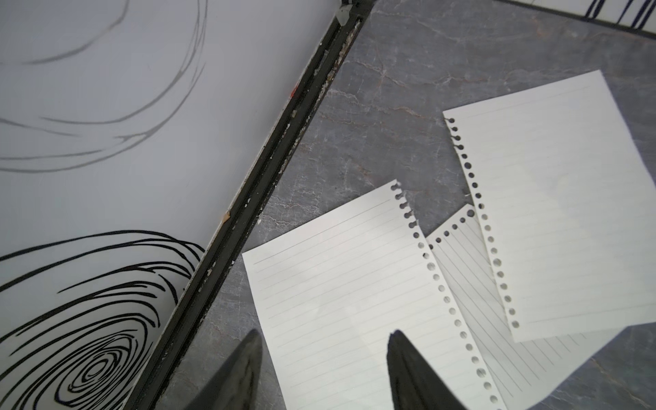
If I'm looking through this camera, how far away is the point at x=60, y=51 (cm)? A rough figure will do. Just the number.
13
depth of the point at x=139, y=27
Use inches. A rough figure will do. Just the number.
6
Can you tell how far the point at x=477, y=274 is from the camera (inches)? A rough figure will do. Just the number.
8
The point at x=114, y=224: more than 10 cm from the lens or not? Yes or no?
Yes
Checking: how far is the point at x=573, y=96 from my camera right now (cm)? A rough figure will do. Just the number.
22
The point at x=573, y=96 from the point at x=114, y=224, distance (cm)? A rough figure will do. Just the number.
43
